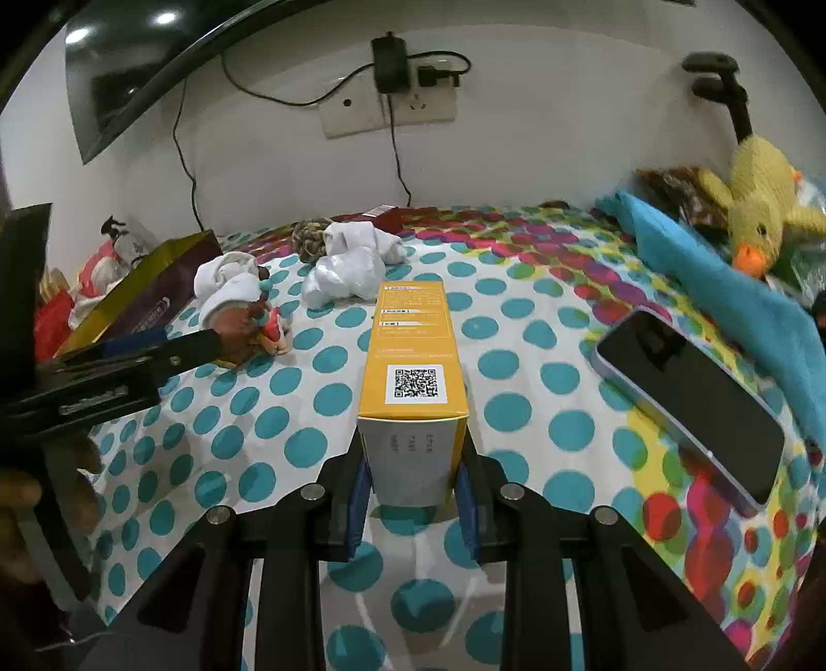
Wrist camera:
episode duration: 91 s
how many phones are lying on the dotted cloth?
There is one phone on the cloth.
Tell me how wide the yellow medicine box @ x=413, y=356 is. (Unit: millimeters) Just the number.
29
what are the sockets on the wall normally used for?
powering electrical devices
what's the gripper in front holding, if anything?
It's holding a yellow-orange box with a QR code on it.
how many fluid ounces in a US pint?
16 US fluid ounces
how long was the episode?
The episode lasted 91 s.
